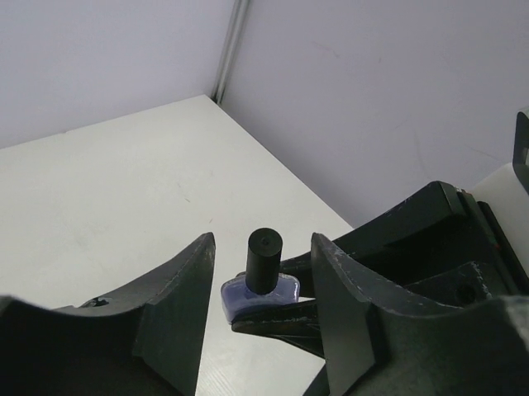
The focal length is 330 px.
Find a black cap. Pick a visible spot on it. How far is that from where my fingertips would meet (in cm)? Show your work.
Where the fingertips would meet: pixel (262, 240), depth ~ 14.9 cm
Black cap: pixel (265, 242), depth ~ 13.6 cm
Forward = object depth - fingertip depth = 13.6 - 14.9 = -1.3 cm
Right of the fingertips ~ 0.2 cm
Down from the fingertips ~ -0.1 cm
Total distance = sqrt(forward**2 + right**2 + down**2) = sqrt((-1.3)**2 + 0.2**2 + (-0.1)**2) = 1.3 cm
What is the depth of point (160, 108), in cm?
83.3
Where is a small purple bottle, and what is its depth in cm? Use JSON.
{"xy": [261, 288], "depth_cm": 15.8}
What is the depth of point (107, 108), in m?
0.725
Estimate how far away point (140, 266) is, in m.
0.567
